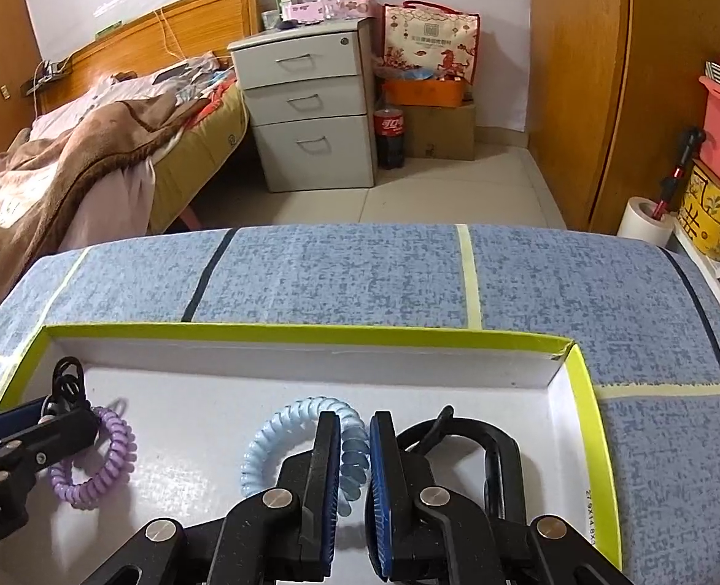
Query: Work out how far the point at [407, 425] is from the camera's viewpoint. Report lengths in inches. Leave out the unit.
Result: 5.5
Query: Work out how far the point at [189, 37] is from the camera's viewpoint. Report lengths in inches. Leave out the unit.
Result: 47.0
Query: Work out how far the point at [133, 453] is from the camera's viewpoint. Report lengths in inches. Leave out the unit.
Result: 5.4
Query: Work out how far the point at [282, 501] is from the camera's viewpoint. Report lengths in inches. Leave out the unit.
Result: 2.6
Query: Work out how far the point at [387, 99] is from the camera's viewpoint. Report lengths in inches. Leave out the unit.
Result: 48.4
Query: Work out how far the point at [182, 175] is from the camera's viewpoint. Report lengths in inches. Leave out the unit.
Result: 33.7
Query: If I'm looking through this camera, how far away is the point at [234, 118] (inches)? Leave out the unit.
Result: 41.0
Query: Measure the point at [234, 118] to the point at [182, 175], straight line. Report lengths in inches. Leave out the unit.
Result: 12.4
